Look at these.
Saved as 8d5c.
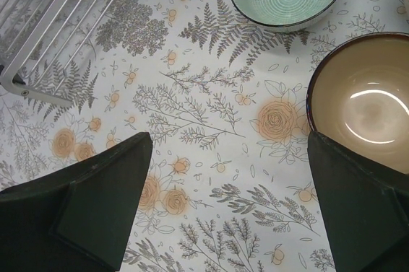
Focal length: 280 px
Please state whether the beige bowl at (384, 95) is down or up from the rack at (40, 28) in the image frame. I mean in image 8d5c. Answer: Down
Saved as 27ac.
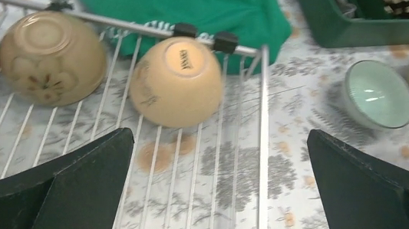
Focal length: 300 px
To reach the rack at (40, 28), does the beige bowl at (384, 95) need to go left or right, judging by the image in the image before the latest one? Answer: Left
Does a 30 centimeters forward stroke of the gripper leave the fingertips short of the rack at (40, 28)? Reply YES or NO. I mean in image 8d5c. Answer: NO
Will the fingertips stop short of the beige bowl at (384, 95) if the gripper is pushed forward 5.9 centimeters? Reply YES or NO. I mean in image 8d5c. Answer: YES
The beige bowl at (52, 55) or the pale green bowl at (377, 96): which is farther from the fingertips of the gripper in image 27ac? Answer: The pale green bowl
